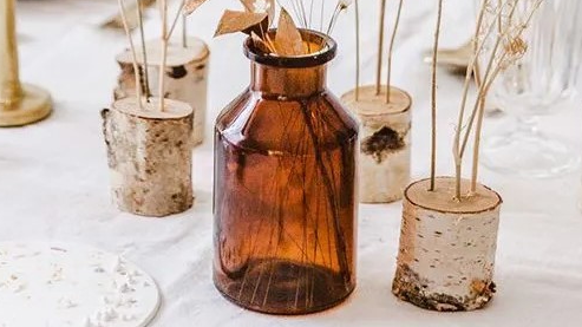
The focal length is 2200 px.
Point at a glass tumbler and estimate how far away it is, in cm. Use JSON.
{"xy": [531, 43], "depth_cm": 131.2}
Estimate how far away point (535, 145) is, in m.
1.361
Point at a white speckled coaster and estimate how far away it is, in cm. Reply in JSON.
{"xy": [25, 301], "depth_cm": 114.6}
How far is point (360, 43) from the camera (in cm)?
153.0
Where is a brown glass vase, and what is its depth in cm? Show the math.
Location: (286, 188)
Opposite edges: (281, 313), (305, 30)
Apparent size = √((305 - 281)² + (313 - 30)²) = 284 px
Real size ≈ 14.8 cm
Distance = focal length × real size / apparent size = 2200 × 14.8 / 284 = 114.6 cm
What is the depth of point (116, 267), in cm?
118.4
